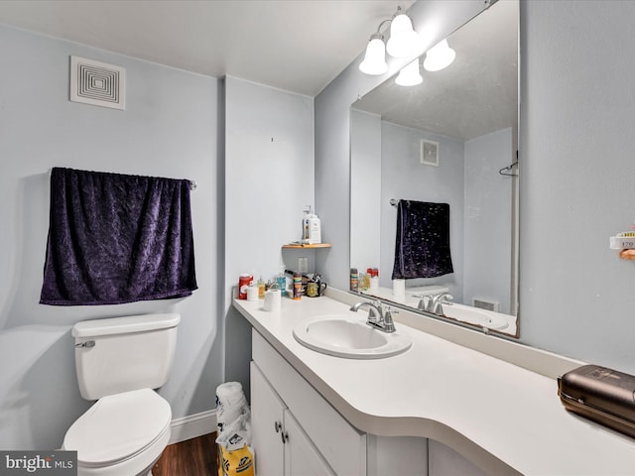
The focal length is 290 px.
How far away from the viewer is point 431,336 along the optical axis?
1172 millimetres

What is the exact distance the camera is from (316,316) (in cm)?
142

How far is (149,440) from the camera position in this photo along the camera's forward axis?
3.86 feet

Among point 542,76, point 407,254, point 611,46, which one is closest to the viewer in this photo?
point 611,46

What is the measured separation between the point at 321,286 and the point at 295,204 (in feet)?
2.01

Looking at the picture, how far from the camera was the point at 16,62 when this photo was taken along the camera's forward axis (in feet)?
4.78

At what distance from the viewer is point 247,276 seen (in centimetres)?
186

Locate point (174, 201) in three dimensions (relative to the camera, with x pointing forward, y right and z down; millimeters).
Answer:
(1749, -859, -217)

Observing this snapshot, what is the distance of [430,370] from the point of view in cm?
88

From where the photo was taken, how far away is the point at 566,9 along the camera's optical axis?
81 centimetres

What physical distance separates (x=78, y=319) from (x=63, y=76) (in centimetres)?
130

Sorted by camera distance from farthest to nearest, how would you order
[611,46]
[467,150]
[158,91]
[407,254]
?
[158,91], [407,254], [467,150], [611,46]

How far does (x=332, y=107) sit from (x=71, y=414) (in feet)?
7.62

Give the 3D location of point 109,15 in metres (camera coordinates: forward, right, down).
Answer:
(1.38, -0.98, -1.05)

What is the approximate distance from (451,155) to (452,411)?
3.09 ft

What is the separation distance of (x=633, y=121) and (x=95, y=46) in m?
2.31

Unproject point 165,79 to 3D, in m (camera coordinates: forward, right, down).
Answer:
(1.78, -0.93, -0.97)

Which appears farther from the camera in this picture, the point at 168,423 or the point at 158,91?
the point at 158,91

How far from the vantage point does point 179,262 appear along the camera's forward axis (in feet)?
5.73

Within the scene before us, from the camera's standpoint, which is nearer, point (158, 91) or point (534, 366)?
point (534, 366)

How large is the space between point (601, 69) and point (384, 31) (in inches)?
39.8

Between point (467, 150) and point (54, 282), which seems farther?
point (54, 282)

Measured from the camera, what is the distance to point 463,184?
1145mm
